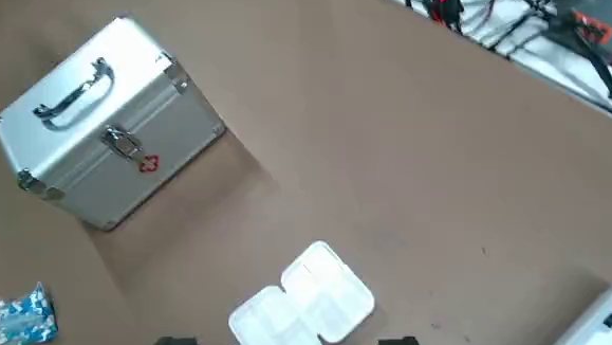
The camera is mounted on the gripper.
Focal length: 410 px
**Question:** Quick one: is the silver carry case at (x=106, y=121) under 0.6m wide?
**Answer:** Yep

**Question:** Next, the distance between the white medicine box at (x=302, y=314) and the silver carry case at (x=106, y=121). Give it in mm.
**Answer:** 339mm

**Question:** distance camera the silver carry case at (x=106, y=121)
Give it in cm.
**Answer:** 50.3cm

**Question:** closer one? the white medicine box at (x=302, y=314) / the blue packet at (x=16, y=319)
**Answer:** The white medicine box

